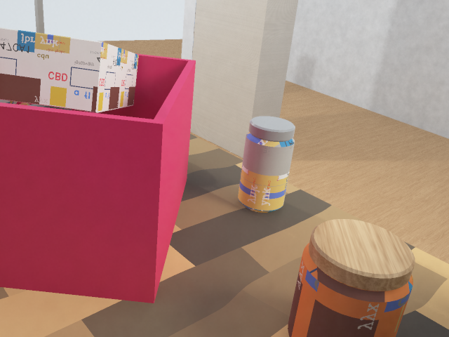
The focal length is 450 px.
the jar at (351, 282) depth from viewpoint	31.3 cm
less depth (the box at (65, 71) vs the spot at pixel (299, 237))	the box at (65, 71)
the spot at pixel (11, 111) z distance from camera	33.3 cm
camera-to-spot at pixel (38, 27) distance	332.2 cm
